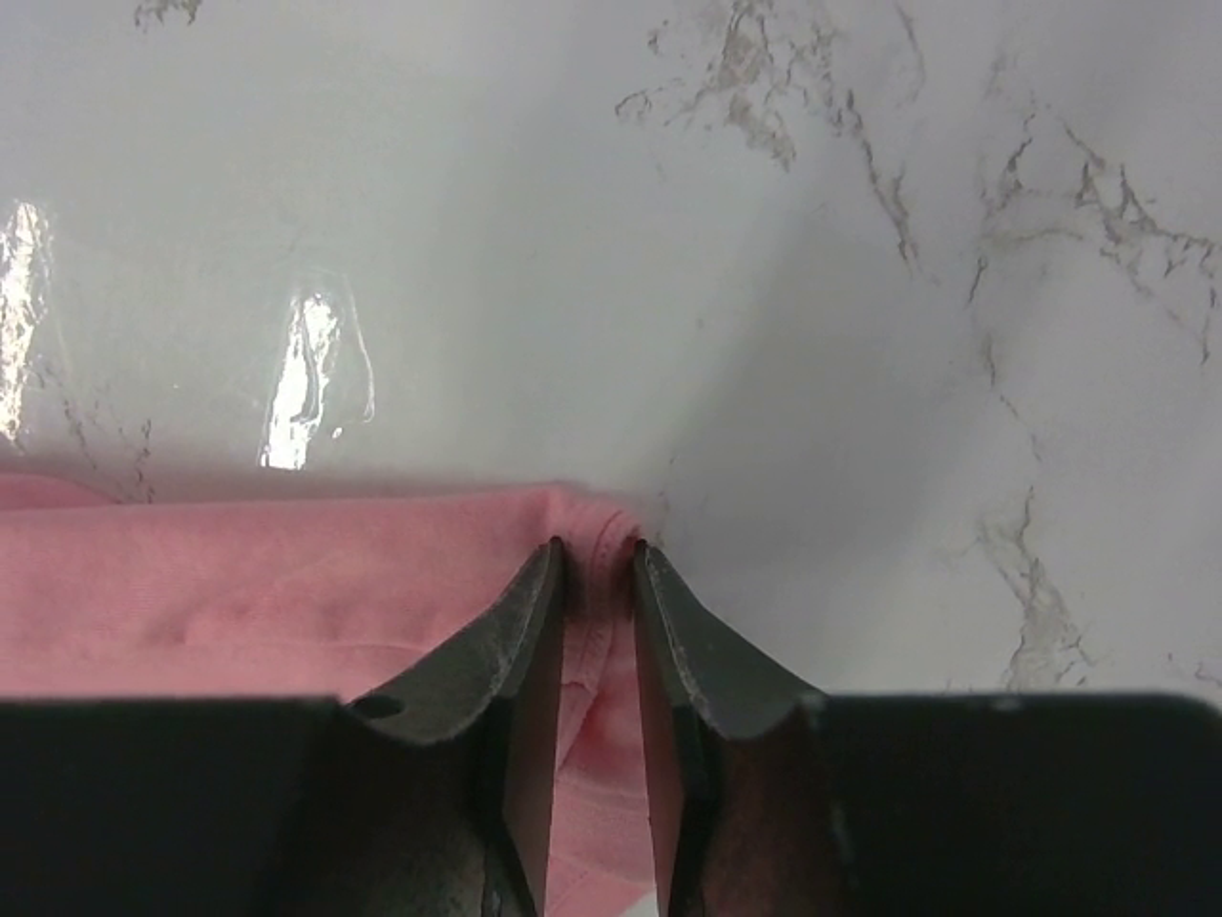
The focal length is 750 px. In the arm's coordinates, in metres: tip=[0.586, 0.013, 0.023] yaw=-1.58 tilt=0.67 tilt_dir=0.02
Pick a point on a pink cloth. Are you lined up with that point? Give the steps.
Pink cloth: at (325, 597)
Where the gripper would land if lowered vertically: (598, 561)
Offset right in the image ~ -0.057 m
Offset up in the image ~ -0.009 m
Image right, in the arm's axes = (cos(yaw), sin(yaw)) = (cos(-1.58), sin(-1.58)) = (-0.009, -1.000)
Image up, in the arm's axes = (-sin(yaw), cos(yaw)) = (1.000, -0.009)
Move = offset right * image right + offset up * image up = -0.057 * (-0.009, -1.000) + (-0.009) * (1.000, -0.009) = (-0.008, 0.057) m
Target = tip + move = (0.586, 0.013) + (-0.008, 0.057) = (0.578, 0.070) m
Length of the move = sqrt((-0.008)**2 + 0.057**2) = 0.058 m
Lined up (within 0.02 m)? 0.058 >= 0.02, so no
